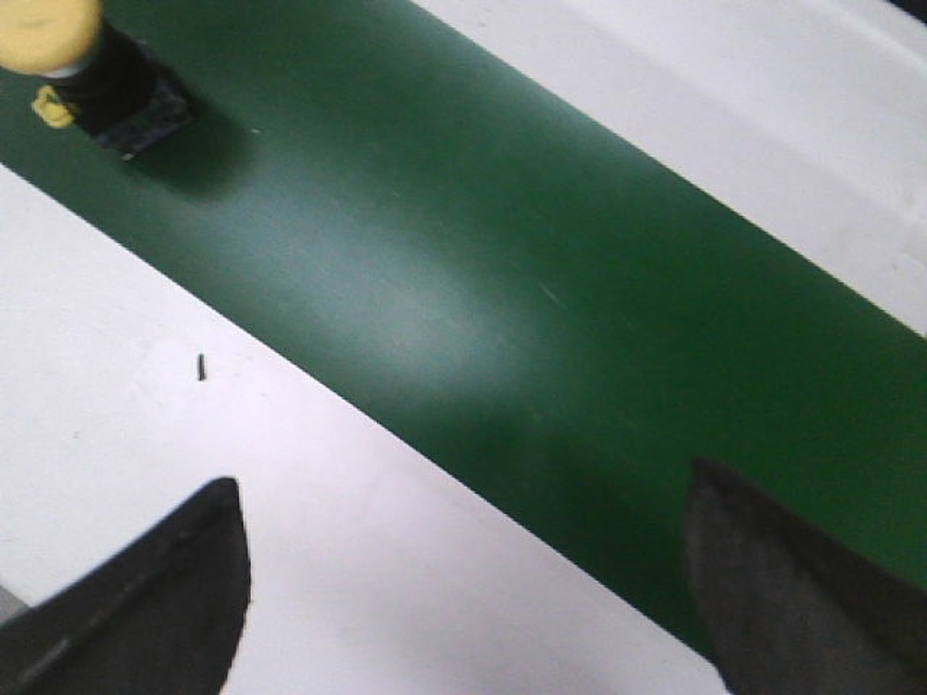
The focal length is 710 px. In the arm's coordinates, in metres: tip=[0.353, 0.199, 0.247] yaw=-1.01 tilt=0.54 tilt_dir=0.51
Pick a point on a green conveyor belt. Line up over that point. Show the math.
Green conveyor belt: pixel (542, 307)
Going straight down, the gripper lands at: (464, 489)
Gap right in the image ≈ 0.032 m
Gap up in the image ≈ 0.068 m
Image right, in the arm's axes = (cos(yaw), sin(yaw)) = (cos(-1.01), sin(-1.01)) = (0.532, -0.847)
Image up, in the arm's axes = (-sin(yaw), cos(yaw)) = (0.847, 0.532)
Move = gap right · image right + gap up · image up = 0.032 · (0.532, -0.847) + 0.068 · (0.847, 0.532) = (0.075, 0.009) m
Target = tip + move = (0.353, 0.199) + (0.075, 0.009) = (0.428, 0.208) m
Distance to move = √(0.075² + 0.009²) = 0.076 m
Already lined up (within 0.02 m)? 0.076 ≥ 0.02, so no
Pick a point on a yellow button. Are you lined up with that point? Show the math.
Yellow button: pixel (47, 35)
Going straight down, the gripper lands at: (464, 489)
Gap right in the image ≈ -0.118 m
Gap up in the image ≈ 0.134 m
Image right, in the arm's axes = (cos(yaw), sin(yaw)) = (cos(-1.01), sin(-1.01)) = (0.532, -0.847)
Image up, in the arm's axes = (-sin(yaw), cos(yaw)) = (0.847, 0.532)
Move = gap right · image right + gap up · image up = -0.118 · (0.532, -0.847) + 0.134 · (0.847, 0.532) = (0.051, 0.171) m
Target = tip + move = (0.353, 0.199) + (0.051, 0.171) = (0.404, 0.370) m
Distance to move = √(0.051² + 0.171²) = 0.178 m
Lined up (within 0.02 m)? 0.178 ≥ 0.02, so no
